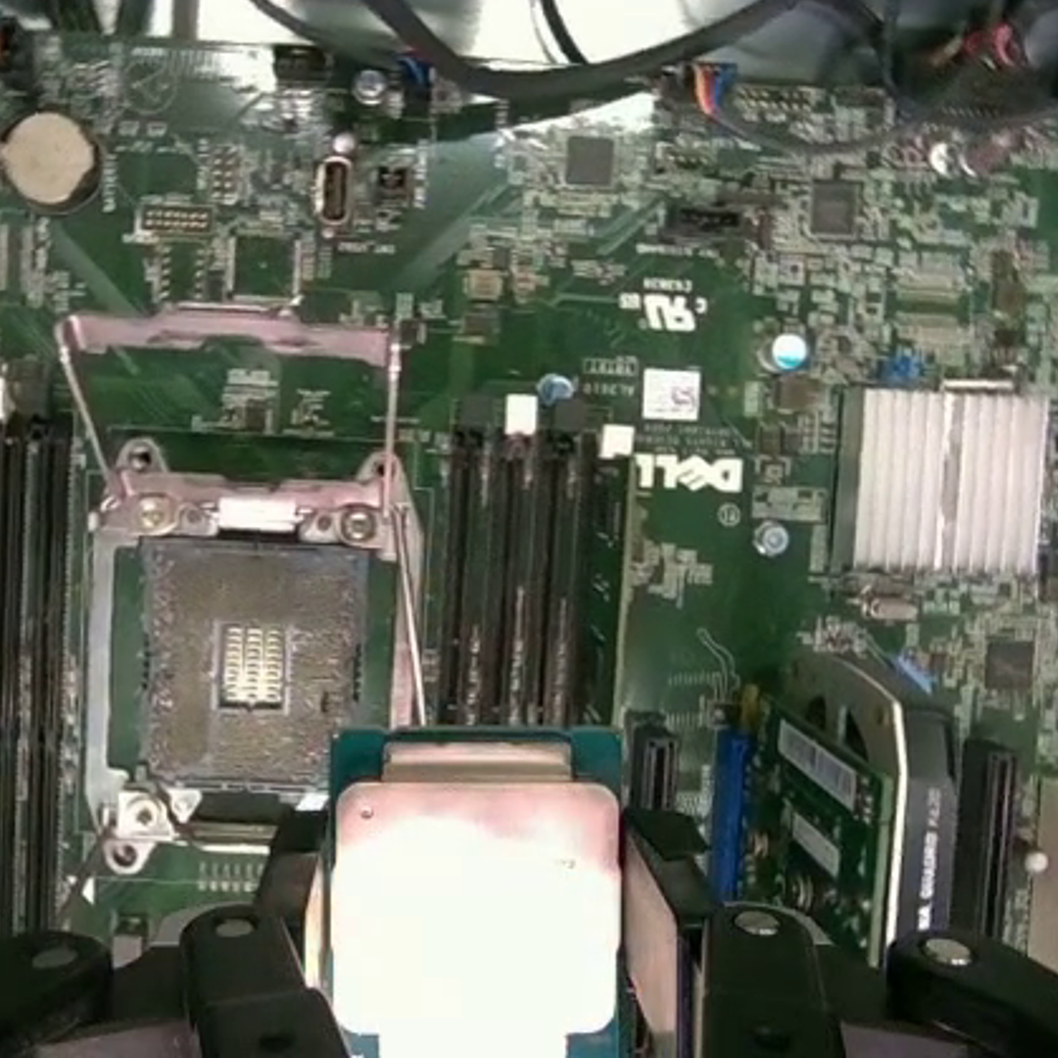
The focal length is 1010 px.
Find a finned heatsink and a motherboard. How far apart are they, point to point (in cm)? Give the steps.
Finned heatsink: pixel (940, 488), depth ≈ 23.1 cm
Motherboard: pixel (324, 395), depth ≈ 23.5 cm
Gap in the image plane ≈ 14.5 cm
Depth gap = 23.5 - 23.1 = 0.4 cm
Straight-line distance = √(gap in the image plane² + depth gap²) = √(14.5² + 0.4²) = 14.5 cm
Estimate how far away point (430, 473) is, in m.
0.237
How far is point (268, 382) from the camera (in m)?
0.235
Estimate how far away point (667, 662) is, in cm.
24.1
